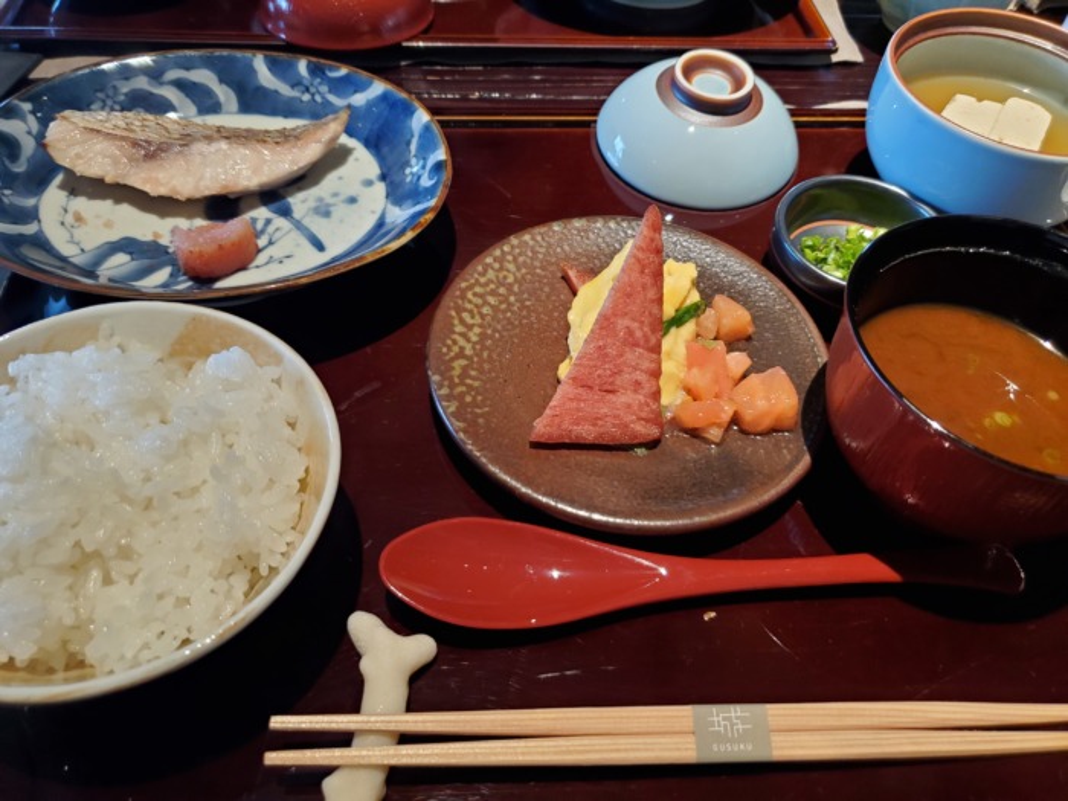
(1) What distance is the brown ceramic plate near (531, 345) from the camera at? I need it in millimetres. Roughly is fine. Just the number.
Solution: 409
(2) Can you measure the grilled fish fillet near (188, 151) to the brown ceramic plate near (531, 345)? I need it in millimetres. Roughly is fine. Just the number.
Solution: 187
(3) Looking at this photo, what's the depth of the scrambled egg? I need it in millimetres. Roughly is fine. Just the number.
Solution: 418
